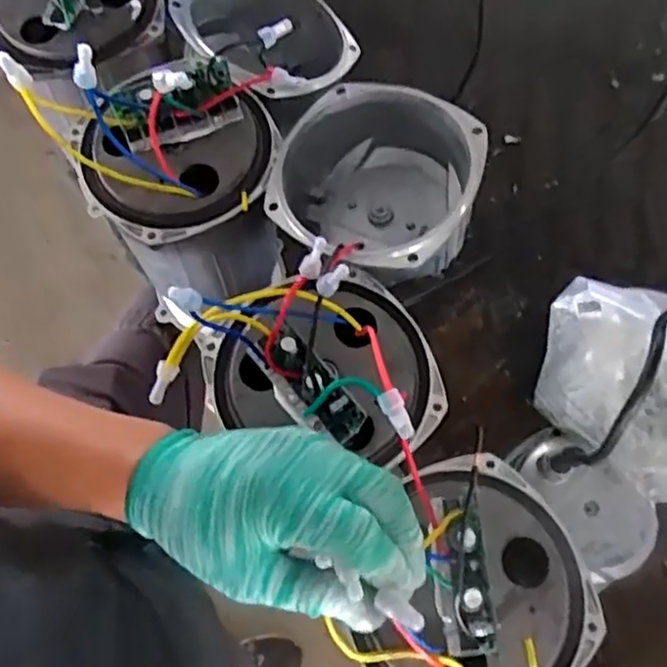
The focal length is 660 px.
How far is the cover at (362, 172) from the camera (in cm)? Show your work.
Edges: (285, 138), (469, 224)
Physical size ≈ 14.2 cm
Size in pixels = sqrt((469 - 285)^2 + (224 - 138)^2) = 203 px
Depth = focal length * physical size / size in pixels = 660 * 14.2 / 203 = 46.2 cm
